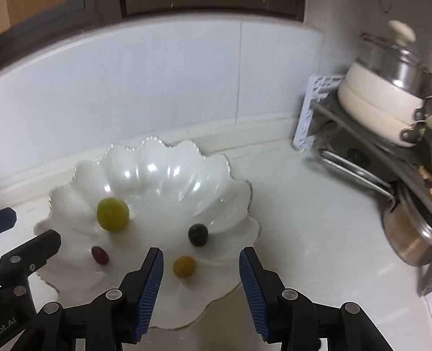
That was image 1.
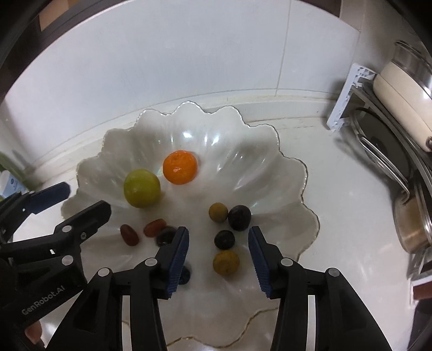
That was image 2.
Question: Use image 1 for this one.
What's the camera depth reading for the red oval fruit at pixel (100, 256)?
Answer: 242 mm

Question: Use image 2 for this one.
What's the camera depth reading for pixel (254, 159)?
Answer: 202 mm

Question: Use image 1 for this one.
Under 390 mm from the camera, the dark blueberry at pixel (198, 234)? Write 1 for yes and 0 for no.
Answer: 1

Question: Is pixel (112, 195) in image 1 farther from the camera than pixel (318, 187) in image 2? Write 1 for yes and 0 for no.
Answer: 1

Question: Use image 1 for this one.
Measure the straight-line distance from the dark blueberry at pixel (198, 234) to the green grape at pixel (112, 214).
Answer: 116 mm

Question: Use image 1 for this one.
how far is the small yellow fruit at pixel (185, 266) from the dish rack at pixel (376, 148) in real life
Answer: 308 mm

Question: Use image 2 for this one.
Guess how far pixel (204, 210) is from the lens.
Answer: 203 mm

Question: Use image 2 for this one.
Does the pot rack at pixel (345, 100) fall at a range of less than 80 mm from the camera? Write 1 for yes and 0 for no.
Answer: 0

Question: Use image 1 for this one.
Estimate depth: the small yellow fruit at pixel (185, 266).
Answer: 234 mm

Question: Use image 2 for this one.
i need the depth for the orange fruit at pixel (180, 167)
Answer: 199 mm

